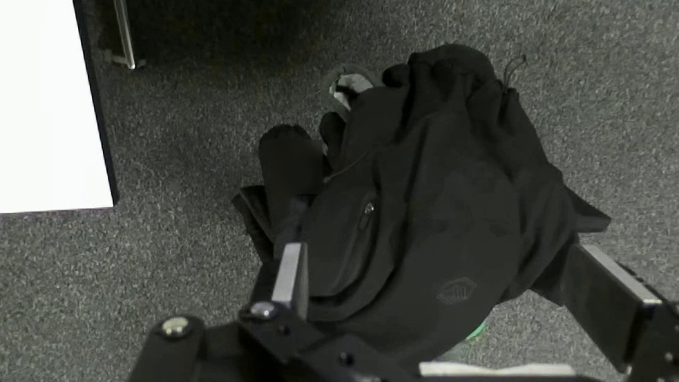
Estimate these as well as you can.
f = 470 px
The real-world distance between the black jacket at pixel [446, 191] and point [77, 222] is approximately 1.14 m.
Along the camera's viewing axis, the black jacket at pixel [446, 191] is 0.57 m out.
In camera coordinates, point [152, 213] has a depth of 1.34 m.
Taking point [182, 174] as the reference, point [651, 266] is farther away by 0.40 m.
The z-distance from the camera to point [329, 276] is 0.61 m.
